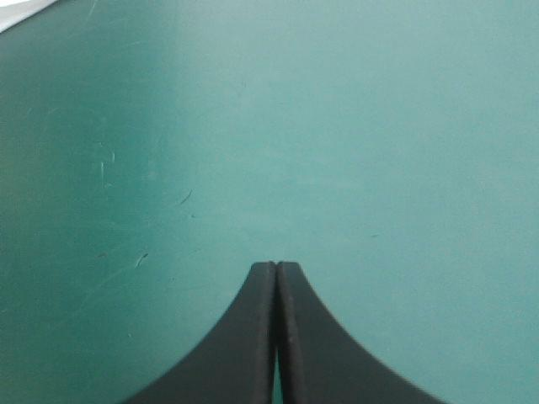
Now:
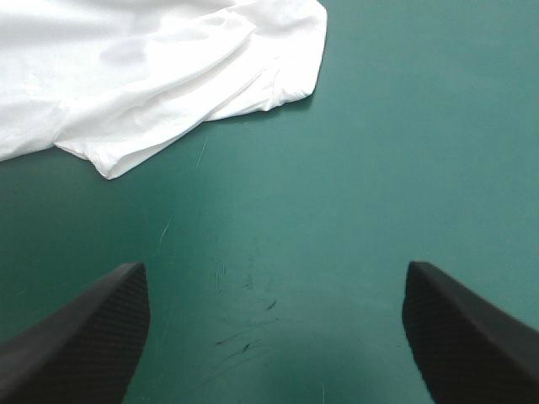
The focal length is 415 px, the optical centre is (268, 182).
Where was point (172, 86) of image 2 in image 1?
out of view
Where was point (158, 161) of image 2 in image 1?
[35, 26]
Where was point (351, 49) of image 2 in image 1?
out of view
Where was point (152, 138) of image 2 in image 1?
out of view
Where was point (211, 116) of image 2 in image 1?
out of view
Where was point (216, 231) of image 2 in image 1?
[115, 110]
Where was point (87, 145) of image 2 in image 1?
out of view
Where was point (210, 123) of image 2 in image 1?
out of view
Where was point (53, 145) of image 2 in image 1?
out of view
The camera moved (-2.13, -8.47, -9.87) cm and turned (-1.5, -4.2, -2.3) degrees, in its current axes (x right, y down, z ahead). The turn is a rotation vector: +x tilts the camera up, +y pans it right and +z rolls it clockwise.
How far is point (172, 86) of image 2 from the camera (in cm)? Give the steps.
Same point in image 1: out of view, so can't triangulate
Estimated depth ≈ 36.7 cm
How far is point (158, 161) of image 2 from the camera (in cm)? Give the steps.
Same point in image 1: (35, 26)
Lens distortion: small
Without the rotation = (35, 26) rotated by (1.5, 4.2, 2.3) degrees = (78, 11)
Parallax in y = 11 - 161 = -150 px
Pixels from centre = 11 - 182 = -171 px
Depth = (focal length · move down - pixels from centre · move ahead) / parallax = (415 · (-8.47) - (-171) · (-9.87)) / (-150) = (-3515.05 - 1687.77) / (-150) = -5202.82 / (-150) = 34.7 cm
